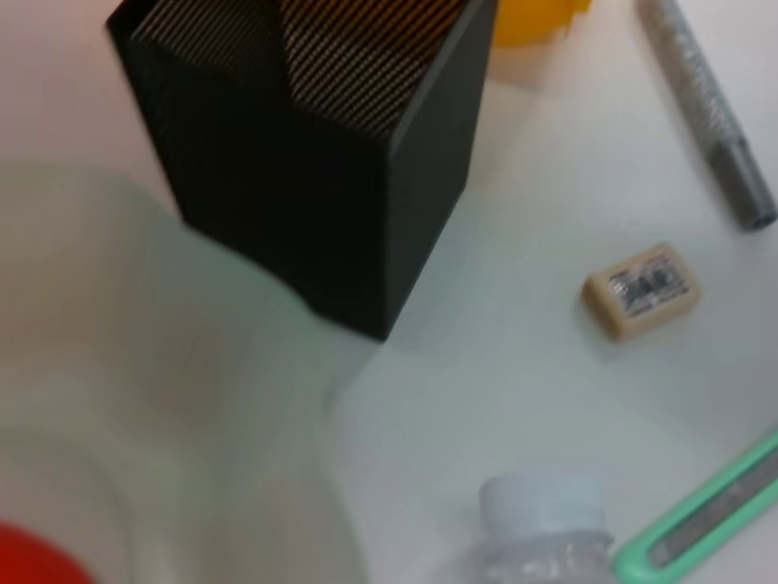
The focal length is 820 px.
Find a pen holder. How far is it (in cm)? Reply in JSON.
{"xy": [309, 134], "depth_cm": 18.5}
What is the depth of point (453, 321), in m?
0.277
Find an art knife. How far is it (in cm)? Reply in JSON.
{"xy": [742, 485], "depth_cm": 25.0}
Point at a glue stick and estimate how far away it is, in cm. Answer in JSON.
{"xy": [704, 100], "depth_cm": 31.0}
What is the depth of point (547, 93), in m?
0.324
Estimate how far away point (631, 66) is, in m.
0.331
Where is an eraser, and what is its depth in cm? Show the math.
Pixel: (642, 289)
Opposite edges: (593, 313), (691, 270)
Span in the image = √((691 - 593)² + (313 - 270)²) = 107 px
True span ≈ 3.5 cm
Depth = focal length × true span / span in the image = 820 × 3.5 / 107 = 26.8 cm
